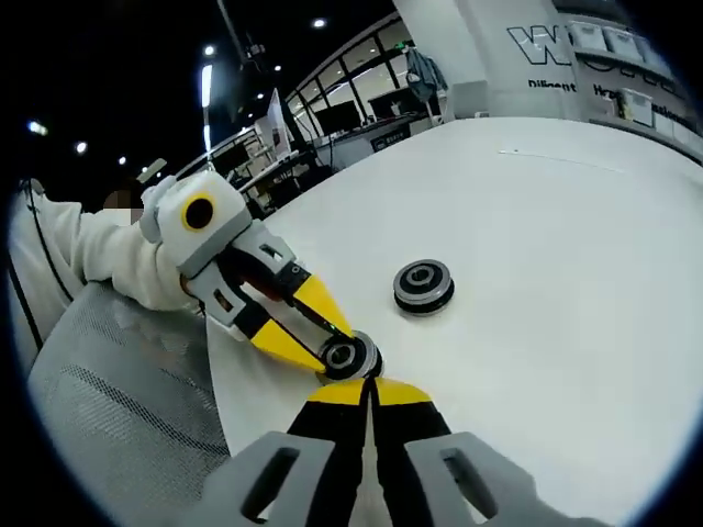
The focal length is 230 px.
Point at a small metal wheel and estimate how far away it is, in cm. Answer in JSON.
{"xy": [423, 286], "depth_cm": 15.1}
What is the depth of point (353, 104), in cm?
240.5
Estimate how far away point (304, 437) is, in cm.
5.9
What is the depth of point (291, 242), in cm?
36.2
